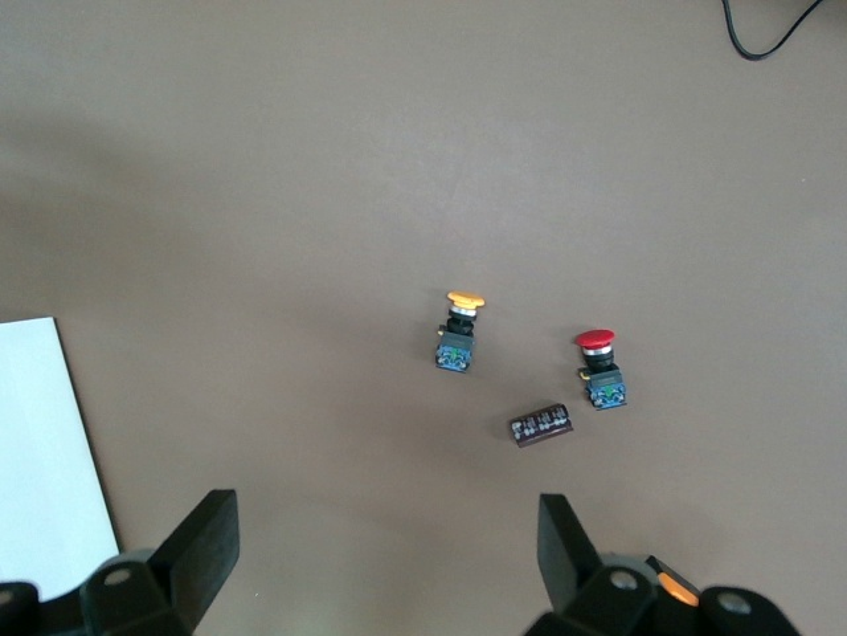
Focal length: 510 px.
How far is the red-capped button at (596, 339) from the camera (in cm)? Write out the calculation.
True size ≈ 3.5 cm
Edge pixels: (576, 339), (612, 339)
Size in pixels = 612 - 576 = 36 px
Depth = focal length * true size / size in pixels = 510 * 3.5 / 36 = 49.6 cm
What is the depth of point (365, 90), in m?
0.528
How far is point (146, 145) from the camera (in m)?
0.553
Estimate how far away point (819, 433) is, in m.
0.543
